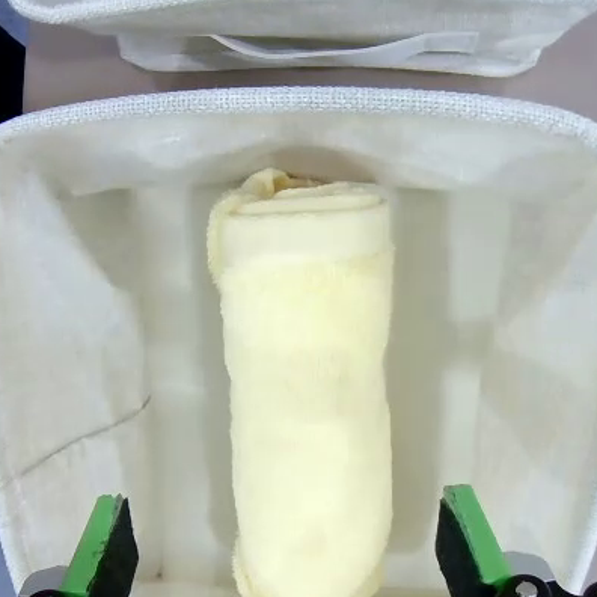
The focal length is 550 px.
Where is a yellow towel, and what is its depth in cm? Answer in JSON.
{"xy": [300, 249], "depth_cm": 20.4}
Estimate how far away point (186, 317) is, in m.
0.287
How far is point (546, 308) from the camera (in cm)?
19.6
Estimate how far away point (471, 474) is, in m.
0.291
